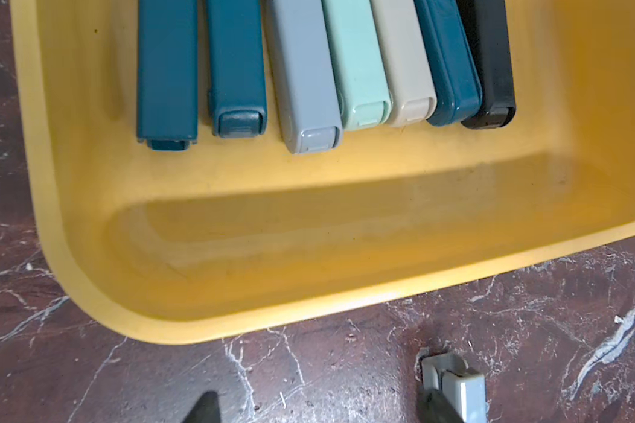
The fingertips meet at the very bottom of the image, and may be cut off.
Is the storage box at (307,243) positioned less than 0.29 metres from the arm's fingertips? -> yes
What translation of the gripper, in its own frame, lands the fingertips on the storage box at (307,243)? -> 0.007 metres to the left, 0.052 metres down, 0.133 metres forward
